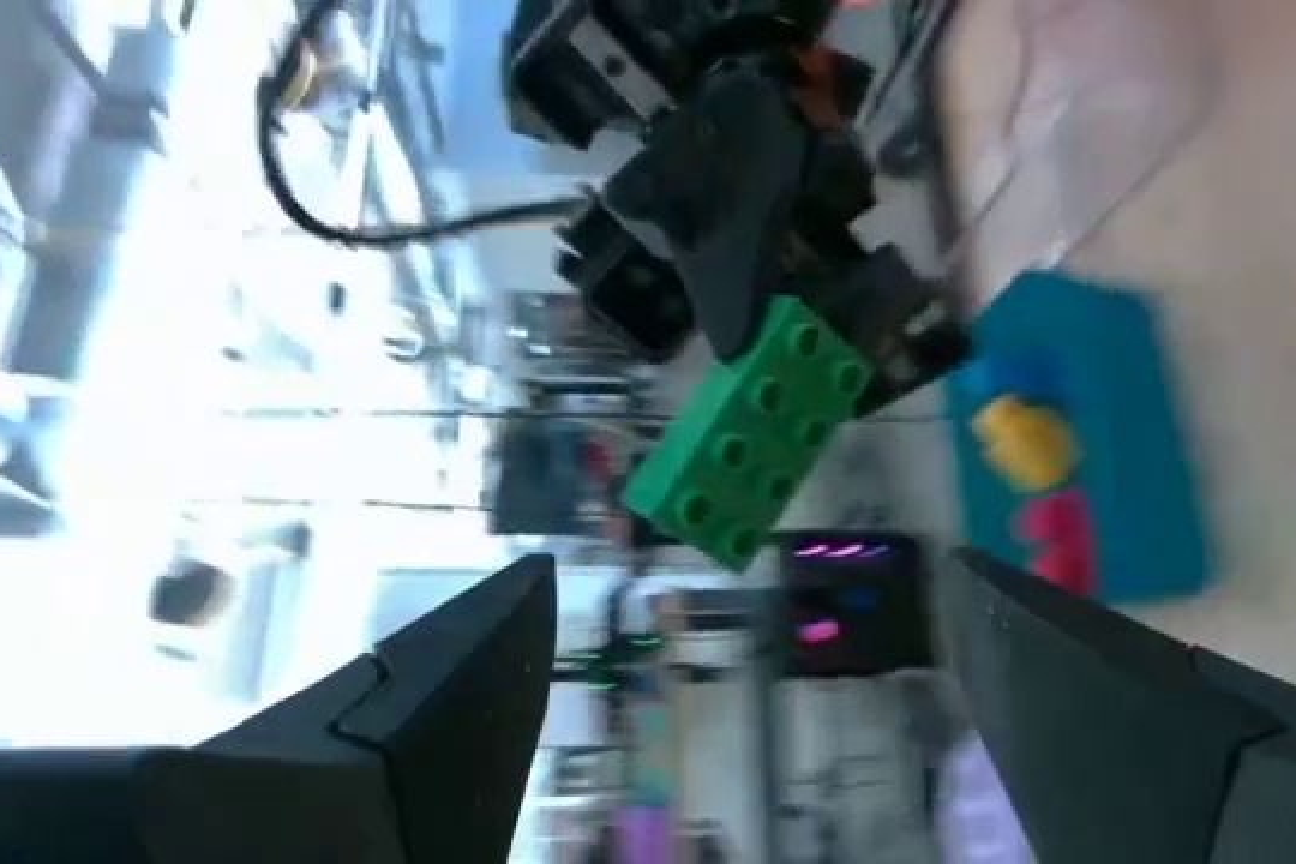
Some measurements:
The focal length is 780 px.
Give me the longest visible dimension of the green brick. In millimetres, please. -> about 60mm
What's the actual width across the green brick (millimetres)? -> about 34mm
